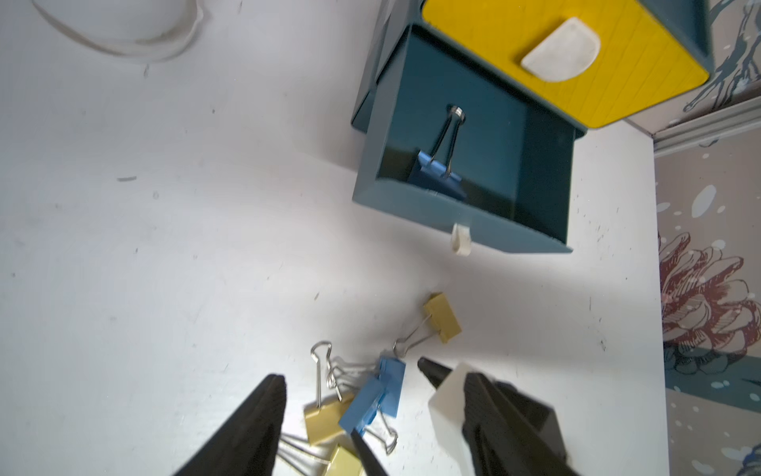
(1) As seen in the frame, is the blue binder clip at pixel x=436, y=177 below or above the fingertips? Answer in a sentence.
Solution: In the frame, the blue binder clip at pixel x=436, y=177 is above the fingertips.
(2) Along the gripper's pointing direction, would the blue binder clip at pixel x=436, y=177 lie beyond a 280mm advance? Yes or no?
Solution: No.
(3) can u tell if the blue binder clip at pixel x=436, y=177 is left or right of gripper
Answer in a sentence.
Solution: The side of the gripper that the blue binder clip at pixel x=436, y=177 is on is the right.
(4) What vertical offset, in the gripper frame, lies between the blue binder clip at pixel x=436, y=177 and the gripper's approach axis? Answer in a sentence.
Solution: In the wrist camera image, the vertical offset of the blue binder clip at pixel x=436, y=177 from the gripper's pointing line is 23mm up.
